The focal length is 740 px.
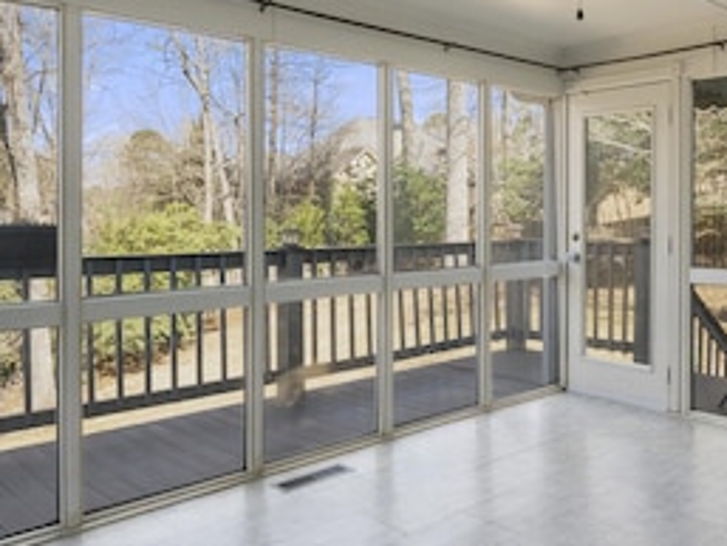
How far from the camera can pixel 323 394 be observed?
433 cm

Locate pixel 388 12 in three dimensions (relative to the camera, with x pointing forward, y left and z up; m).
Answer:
(4.02, -0.16, 1.46)

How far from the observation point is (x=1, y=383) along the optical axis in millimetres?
3378

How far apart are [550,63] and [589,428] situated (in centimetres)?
247

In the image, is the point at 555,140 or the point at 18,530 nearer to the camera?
the point at 18,530

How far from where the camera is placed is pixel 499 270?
189 inches

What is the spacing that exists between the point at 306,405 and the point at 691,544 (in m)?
2.14

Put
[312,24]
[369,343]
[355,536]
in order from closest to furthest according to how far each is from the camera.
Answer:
1. [355,536]
2. [312,24]
3. [369,343]

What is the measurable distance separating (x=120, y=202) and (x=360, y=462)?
69.5 inches

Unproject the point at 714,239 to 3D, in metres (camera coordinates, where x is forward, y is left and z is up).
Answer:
(4.32, -2.19, 0.22)

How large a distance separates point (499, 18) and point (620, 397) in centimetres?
262

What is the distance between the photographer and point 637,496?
3.32 metres

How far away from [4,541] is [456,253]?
277 cm

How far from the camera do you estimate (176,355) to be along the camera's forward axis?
4.23 metres

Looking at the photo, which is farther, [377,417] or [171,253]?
[377,417]

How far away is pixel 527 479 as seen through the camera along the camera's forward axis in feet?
11.8

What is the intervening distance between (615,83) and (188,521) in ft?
11.9

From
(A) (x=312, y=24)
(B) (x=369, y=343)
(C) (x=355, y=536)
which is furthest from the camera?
(B) (x=369, y=343)

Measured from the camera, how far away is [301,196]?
395cm

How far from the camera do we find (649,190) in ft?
15.2

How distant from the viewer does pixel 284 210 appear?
3.88 meters

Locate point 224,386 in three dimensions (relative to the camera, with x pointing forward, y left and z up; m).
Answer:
(4.07, 0.70, -0.58)

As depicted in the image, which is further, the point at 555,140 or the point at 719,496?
the point at 555,140
